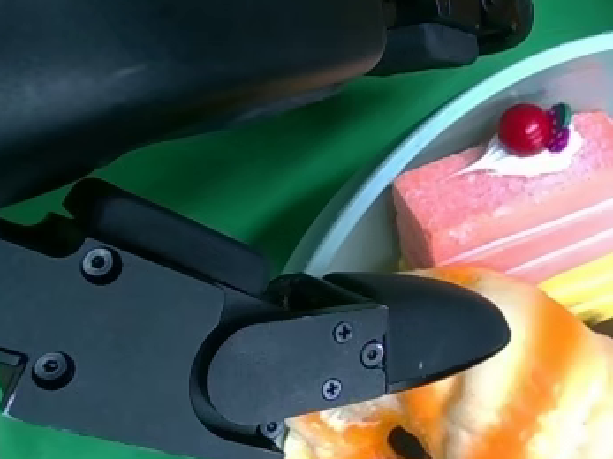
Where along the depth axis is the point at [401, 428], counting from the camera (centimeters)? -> 17.4
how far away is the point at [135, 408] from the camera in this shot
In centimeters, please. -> 10.0
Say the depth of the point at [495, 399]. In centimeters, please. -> 14.0
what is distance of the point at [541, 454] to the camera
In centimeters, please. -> 13.6
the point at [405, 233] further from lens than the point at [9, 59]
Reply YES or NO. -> YES
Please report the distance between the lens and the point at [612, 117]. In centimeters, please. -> 17.8
